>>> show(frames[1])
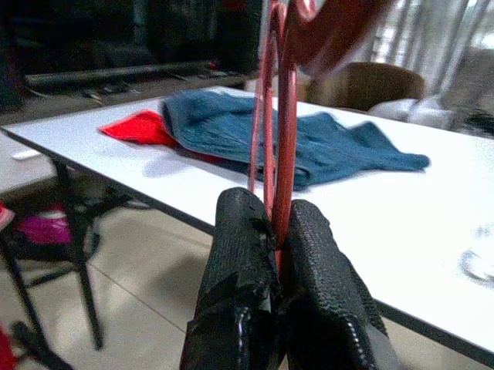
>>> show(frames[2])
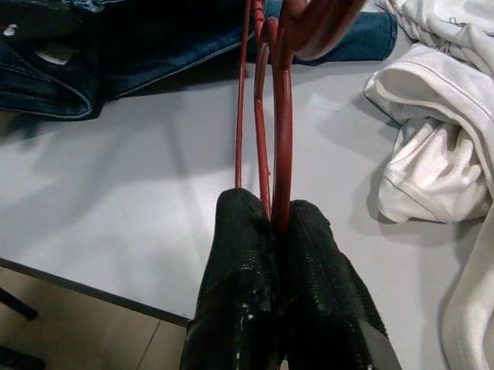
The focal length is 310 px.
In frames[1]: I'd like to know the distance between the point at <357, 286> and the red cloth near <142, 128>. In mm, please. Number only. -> 586
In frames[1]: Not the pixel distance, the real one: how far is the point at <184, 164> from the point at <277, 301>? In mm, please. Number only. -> 458
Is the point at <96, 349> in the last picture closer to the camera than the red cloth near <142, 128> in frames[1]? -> No.
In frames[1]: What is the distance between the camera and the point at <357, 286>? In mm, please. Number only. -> 64
